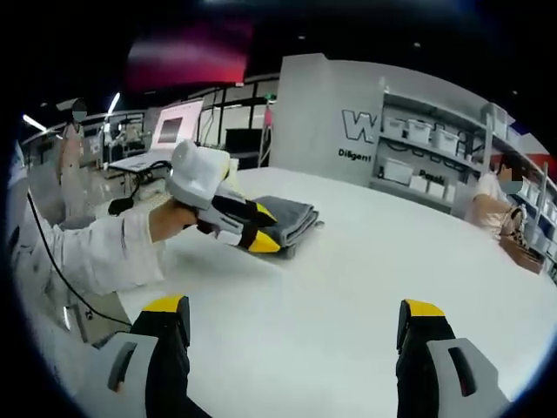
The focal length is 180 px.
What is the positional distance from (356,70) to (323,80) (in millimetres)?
578

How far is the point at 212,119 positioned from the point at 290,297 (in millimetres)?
5254

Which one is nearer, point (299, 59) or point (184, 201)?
point (184, 201)

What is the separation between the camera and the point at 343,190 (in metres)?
0.918

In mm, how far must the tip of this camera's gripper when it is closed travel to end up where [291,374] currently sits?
104

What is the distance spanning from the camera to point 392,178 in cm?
203.1

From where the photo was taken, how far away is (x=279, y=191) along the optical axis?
0.746 m

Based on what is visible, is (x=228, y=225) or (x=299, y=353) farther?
(x=228, y=225)

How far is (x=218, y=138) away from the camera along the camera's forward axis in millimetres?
4277

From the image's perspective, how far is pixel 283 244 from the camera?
13.03 inches

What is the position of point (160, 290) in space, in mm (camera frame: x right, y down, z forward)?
(-185, 109, 207)

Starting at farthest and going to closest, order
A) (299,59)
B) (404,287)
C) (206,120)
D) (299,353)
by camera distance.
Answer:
(206,120), (299,59), (404,287), (299,353)

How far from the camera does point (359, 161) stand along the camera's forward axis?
246.0 centimetres

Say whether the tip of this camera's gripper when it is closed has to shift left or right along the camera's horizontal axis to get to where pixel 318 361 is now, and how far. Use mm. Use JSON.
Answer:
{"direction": "right", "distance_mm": 22}

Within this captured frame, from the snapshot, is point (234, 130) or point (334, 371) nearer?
point (334, 371)

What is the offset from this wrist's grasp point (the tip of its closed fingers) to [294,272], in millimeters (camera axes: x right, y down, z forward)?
(1, 38, 170)

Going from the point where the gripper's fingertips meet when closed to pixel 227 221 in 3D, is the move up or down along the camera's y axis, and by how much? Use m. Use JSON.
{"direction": "up", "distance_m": 0.048}

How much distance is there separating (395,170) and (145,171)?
2409 millimetres

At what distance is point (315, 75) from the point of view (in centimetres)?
234.1

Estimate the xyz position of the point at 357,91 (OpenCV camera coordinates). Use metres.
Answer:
(1.049, -1.875, 2.154)

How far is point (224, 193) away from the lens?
0.949ft

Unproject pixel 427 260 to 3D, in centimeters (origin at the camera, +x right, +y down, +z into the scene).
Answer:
(34.3, 10.9, 34.5)

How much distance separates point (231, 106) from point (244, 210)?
4.657 metres

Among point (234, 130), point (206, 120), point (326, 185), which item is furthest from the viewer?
point (206, 120)

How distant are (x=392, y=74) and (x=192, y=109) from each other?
2889mm

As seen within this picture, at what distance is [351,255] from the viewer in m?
0.357

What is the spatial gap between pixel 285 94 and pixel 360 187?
257.7cm
